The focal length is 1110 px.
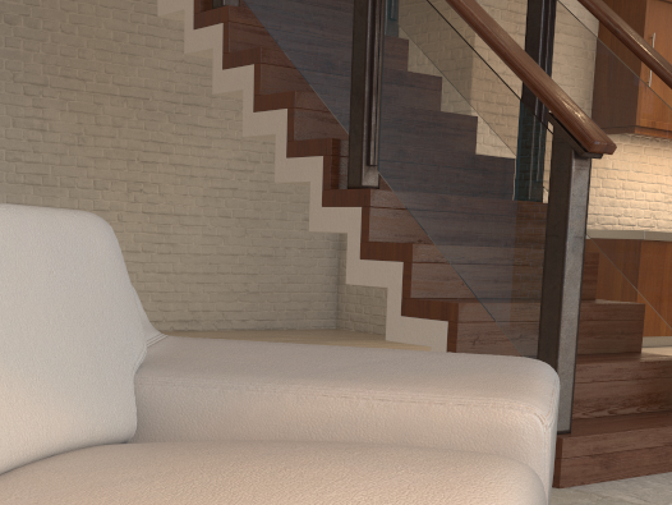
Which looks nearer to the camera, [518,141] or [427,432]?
[427,432]

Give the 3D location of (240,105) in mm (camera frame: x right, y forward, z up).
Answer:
(-738, 9097, 1116)

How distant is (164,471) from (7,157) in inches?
274

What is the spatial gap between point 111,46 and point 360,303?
2.79 metres

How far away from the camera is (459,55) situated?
388 centimetres

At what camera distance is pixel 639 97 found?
14.3ft

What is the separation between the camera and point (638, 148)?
436 cm

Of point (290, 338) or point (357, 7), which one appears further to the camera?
point (290, 338)

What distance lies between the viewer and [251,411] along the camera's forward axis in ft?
6.00

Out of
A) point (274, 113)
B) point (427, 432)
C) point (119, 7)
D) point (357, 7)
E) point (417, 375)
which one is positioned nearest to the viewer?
point (427, 432)

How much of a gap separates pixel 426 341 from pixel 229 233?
532 centimetres

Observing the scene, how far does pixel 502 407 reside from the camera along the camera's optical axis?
5.75ft

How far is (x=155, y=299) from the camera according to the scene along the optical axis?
8663mm

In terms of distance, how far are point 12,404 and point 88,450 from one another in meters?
0.18

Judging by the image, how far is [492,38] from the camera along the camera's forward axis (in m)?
3.68

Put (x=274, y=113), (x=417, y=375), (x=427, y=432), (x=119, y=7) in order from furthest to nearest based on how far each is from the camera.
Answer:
1. (x=119, y=7)
2. (x=274, y=113)
3. (x=417, y=375)
4. (x=427, y=432)

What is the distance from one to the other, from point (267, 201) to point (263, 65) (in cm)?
452

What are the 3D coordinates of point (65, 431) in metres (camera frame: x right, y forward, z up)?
(-0.39, 1.60, -0.26)

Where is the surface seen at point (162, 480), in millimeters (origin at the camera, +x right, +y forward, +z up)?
(-210, 1329, -273)

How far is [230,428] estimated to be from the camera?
1.83m

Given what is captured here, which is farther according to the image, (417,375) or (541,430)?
(417,375)

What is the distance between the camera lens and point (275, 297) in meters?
9.33

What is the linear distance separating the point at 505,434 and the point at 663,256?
270cm
